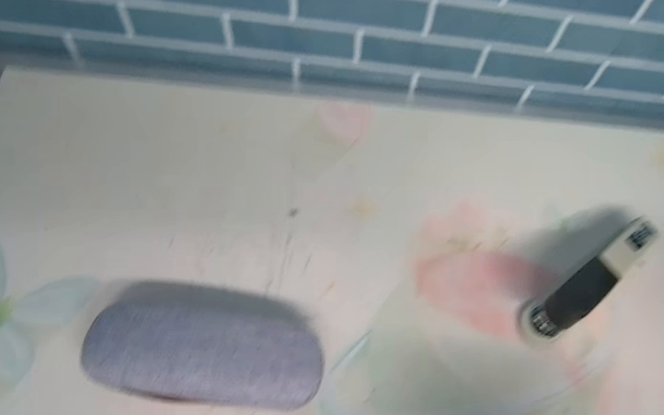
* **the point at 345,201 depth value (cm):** 43.3
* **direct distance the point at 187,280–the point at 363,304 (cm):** 14.0
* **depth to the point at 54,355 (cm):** 36.4
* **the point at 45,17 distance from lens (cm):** 49.0
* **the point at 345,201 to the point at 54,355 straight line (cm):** 24.3
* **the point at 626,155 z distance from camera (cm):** 47.3
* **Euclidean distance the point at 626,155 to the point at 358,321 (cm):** 32.8
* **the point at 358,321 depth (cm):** 38.1
